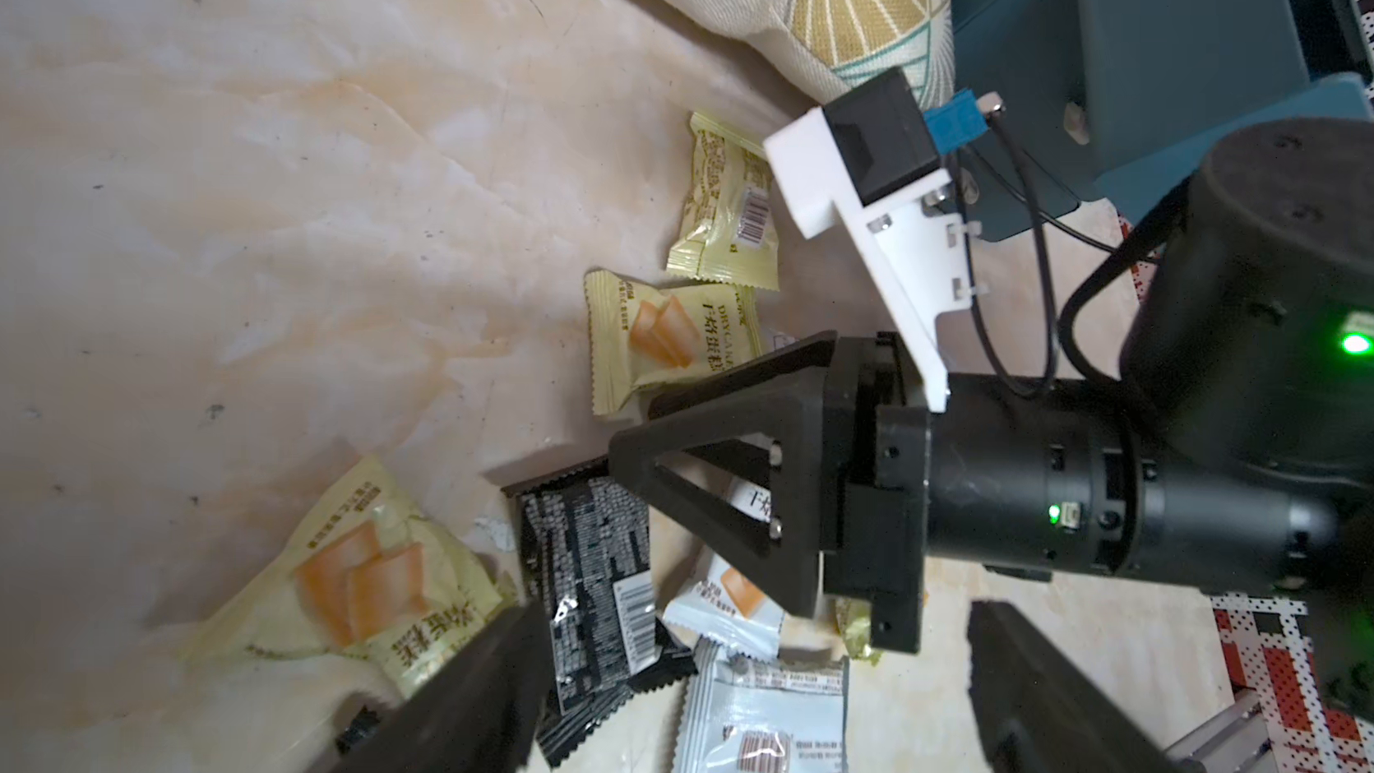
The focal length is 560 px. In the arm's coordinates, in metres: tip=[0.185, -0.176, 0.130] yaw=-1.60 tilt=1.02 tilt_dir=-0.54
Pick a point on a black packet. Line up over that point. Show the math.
Black packet: at (578, 515)
Going straight down, the gripper lands at: (523, 592)
Offset right in the picture ~ 0.010 m
Offset up in the picture ~ 0.023 m
Picture right, in the arm's axes = (cos(yaw), sin(yaw)) = (cos(-1.60), sin(-1.60)) = (-0.029, -1.000)
Picture up, in the arm's axes = (-sin(yaw), cos(yaw)) = (1.000, -0.029)
Move = offset right * picture right + offset up * picture up = 0.010 * (-0.029, -1.000) + 0.023 * (1.000, -0.029) = (0.023, -0.011) m
New position = tip + move = (0.185, -0.176) + (0.023, -0.011) = (0.208, -0.187) m
Length of the move = sqrt(0.023**2 + (-0.011)**2) = 0.025 m
Lined up before moving (within 0.02 m)? 0.025 >= 0.02, so no
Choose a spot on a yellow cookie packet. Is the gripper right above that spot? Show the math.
Yellow cookie packet: at (376, 590)
Going straight down, the gripper lands at: (523, 592)
Offset right in the picture ~ -0.045 m
Offset up in the picture ~ 0.004 m
Picture right, in the arm's axes = (cos(yaw), sin(yaw)) = (cos(-1.60), sin(-1.60)) = (-0.029, -1.000)
Picture up, in the arm's axes = (-sin(yaw), cos(yaw)) = (1.000, -0.029)
Move = offset right * picture right + offset up * picture up = -0.045 * (-0.029, -1.000) + 0.004 * (1.000, -0.029) = (0.005, 0.045) m
New position = tip + move = (0.185, -0.176) + (0.005, 0.045) = (0.190, -0.131) m
Length of the move = sqrt(0.005**2 + 0.045**2) = 0.045 m
Lined up (within 0.02 m)? 0.045 >= 0.02, so no
